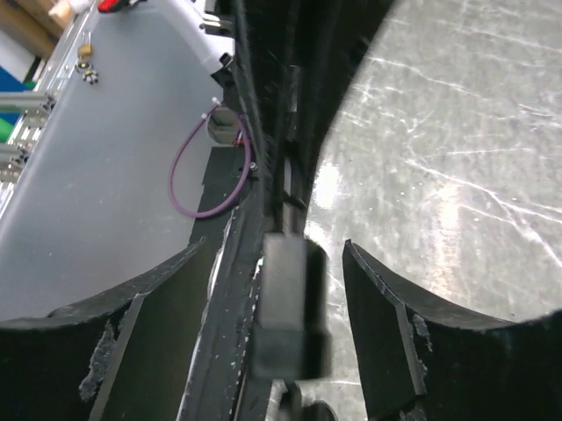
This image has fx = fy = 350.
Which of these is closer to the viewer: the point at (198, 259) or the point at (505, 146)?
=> The point at (198, 259).
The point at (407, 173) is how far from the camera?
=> 448 millimeters.
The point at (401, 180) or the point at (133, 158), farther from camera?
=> The point at (133, 158).
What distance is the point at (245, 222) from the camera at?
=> 475 millimeters.
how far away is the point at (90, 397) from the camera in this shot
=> 67 millimeters.
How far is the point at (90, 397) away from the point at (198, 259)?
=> 69 millimeters.
